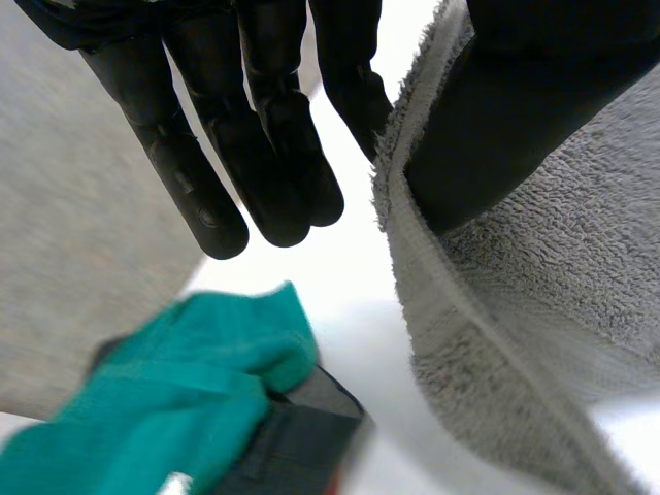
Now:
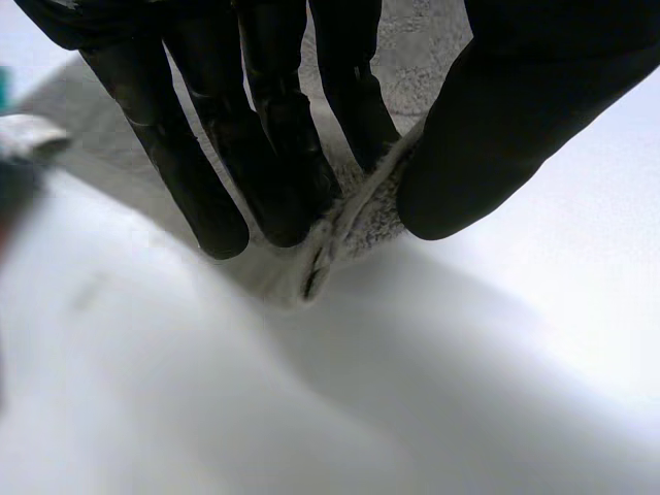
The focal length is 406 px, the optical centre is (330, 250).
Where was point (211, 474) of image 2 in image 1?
out of view
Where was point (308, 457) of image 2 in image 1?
out of view
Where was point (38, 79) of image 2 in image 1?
[322, 296]
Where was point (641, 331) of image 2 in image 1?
out of view
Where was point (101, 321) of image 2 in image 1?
out of view
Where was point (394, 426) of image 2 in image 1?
out of view
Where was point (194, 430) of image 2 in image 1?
out of view
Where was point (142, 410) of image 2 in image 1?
out of view
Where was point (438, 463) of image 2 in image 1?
out of view
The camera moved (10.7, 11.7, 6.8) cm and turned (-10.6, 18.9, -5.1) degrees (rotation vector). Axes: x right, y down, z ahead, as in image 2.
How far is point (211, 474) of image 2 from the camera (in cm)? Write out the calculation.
Match in image 1: out of view, so can't triangulate
Depth ≈ 19.8 cm
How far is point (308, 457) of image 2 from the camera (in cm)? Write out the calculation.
Match in image 1: out of view, so can't triangulate
Depth ≈ 19.7 cm
